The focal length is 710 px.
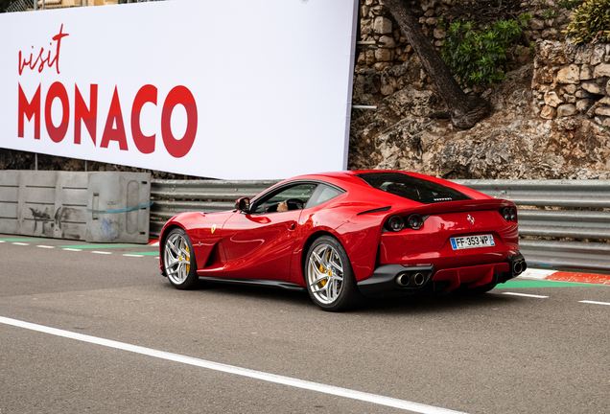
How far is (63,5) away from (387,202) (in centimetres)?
1852

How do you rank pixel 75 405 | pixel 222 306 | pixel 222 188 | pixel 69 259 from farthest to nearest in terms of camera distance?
pixel 222 188, pixel 69 259, pixel 222 306, pixel 75 405

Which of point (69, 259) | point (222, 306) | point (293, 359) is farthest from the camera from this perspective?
point (69, 259)

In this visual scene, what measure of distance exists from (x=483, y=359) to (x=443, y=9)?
42.5 feet

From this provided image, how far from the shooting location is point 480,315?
20.9 ft

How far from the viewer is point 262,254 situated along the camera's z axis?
724cm

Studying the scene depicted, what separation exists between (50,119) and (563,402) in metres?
18.9

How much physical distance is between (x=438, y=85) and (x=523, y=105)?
1.82 metres

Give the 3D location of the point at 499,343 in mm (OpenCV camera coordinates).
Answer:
(1456, 1024, 5352)

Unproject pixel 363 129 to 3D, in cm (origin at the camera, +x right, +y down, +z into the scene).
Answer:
(141, -184, 1705)

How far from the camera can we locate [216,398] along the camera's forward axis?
4.16 m

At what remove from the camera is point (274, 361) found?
4957 mm

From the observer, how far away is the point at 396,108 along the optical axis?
1689 centimetres

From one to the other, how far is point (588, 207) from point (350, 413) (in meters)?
6.36

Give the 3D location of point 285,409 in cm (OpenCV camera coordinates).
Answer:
(-11, 112, 393)

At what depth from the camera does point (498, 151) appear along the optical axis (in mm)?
14266

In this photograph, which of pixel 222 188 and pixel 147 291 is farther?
pixel 222 188

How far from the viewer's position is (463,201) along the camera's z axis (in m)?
6.37

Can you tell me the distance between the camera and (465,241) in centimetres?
631

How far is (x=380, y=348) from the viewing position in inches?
209

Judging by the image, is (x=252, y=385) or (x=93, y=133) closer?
(x=252, y=385)

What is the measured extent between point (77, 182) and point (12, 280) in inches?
242

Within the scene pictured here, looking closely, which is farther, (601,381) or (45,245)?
(45,245)
